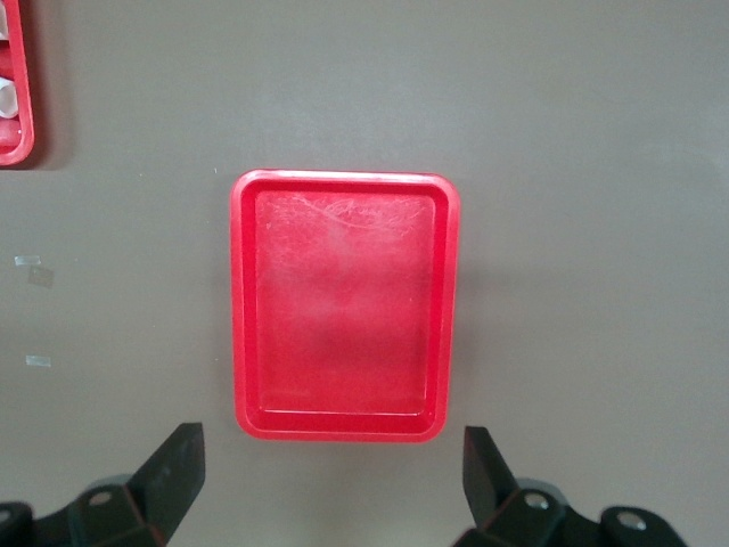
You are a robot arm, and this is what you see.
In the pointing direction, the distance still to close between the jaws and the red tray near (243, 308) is 14.3 in.
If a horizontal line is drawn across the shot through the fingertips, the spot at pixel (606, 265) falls above it.
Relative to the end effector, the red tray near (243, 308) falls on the left.
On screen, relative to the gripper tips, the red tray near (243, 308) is higher.
